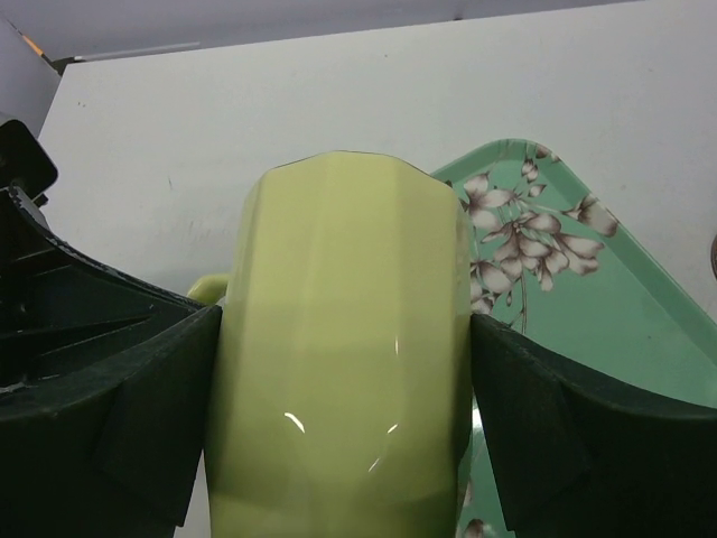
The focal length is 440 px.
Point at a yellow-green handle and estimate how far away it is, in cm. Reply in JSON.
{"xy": [207, 290], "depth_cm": 18.5}
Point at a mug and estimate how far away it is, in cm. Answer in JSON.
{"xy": [340, 426], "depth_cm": 10.3}
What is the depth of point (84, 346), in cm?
16.3
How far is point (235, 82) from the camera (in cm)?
49.0
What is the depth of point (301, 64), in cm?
48.2
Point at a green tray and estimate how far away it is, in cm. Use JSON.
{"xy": [561, 274], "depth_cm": 33.9}
